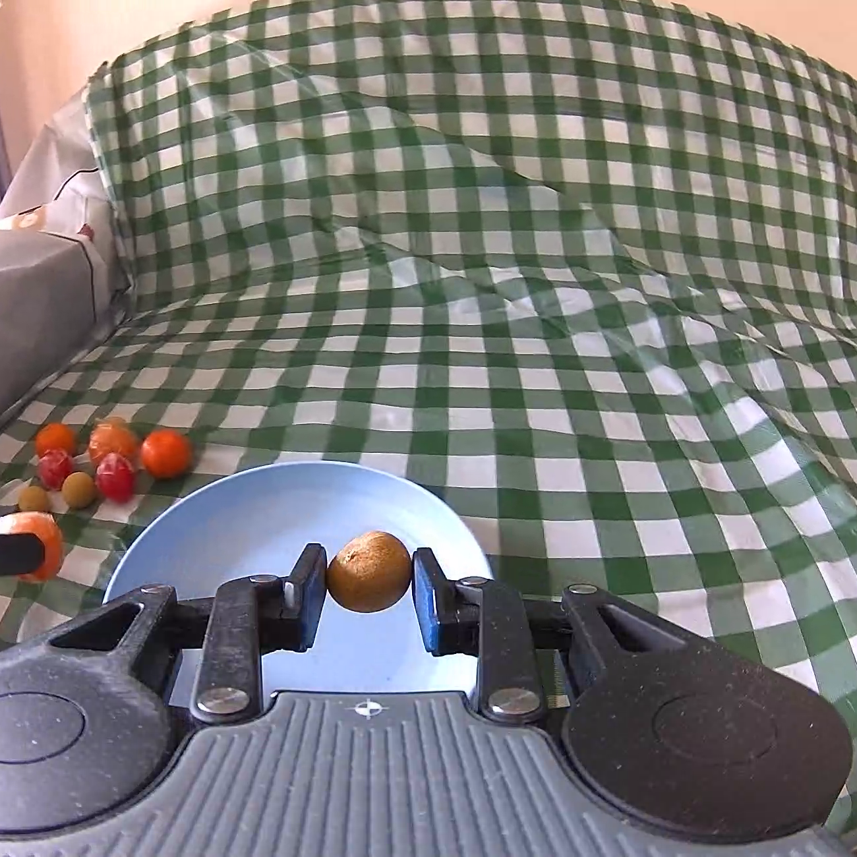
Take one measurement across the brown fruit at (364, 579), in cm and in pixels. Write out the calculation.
Real size: about 2.3 cm
Endpoints: (340, 604), (401, 543)
Size in the image = sqrt((401 - 340)^2 + (604 - 543)^2) = 86 px
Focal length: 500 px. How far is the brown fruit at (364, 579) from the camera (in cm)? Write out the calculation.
Distance from the camera = focal length * real size / size in the image = 500 * 2.3 / 86 = 13.4 cm
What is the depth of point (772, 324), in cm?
42.2
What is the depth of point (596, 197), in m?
0.507
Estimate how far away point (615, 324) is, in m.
0.431
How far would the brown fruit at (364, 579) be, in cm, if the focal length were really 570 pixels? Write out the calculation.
Distance from the camera = focal length * real size / size in the image = 570 * 2.3 / 86 = 15.2 cm
